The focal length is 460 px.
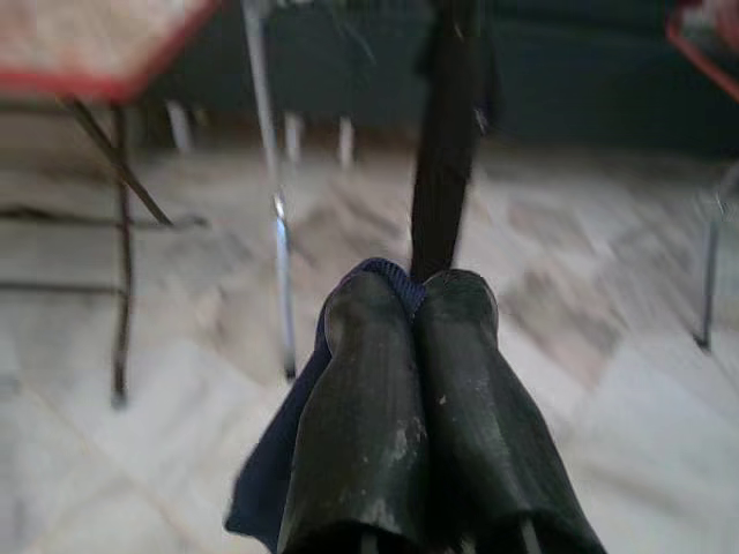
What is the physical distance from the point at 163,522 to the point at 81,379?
1.233ft

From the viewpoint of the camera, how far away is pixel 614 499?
859 mm

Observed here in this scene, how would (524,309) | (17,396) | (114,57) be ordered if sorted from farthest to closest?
(524,309) → (17,396) → (114,57)

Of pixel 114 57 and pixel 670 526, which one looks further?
pixel 670 526

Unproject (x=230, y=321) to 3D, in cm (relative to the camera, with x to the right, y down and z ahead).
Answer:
(-34.1, 11.5, 113.1)

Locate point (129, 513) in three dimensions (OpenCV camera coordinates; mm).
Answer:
(-420, 419, 796)

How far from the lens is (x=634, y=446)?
3.092 feet

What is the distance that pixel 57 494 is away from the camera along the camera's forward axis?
0.809 m

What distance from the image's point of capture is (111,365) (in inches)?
39.52

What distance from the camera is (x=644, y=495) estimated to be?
86.7 centimetres

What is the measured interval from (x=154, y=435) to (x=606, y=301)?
3.886ft

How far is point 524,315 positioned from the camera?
1.227 metres

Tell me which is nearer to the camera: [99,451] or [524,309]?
[99,451]

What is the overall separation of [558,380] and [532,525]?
3.621ft

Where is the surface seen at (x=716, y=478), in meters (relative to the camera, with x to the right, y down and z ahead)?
(0.691, 0.407, 0.903)

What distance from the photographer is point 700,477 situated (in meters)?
0.900

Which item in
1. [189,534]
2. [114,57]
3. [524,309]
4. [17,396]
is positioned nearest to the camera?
[114,57]

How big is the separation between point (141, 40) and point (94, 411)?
78.1 cm

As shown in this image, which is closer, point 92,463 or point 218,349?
point 92,463

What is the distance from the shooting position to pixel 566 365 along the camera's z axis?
3.609 feet

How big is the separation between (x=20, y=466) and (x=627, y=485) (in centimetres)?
114.4

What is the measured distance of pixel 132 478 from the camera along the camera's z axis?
0.836m

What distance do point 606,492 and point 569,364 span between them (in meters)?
0.312
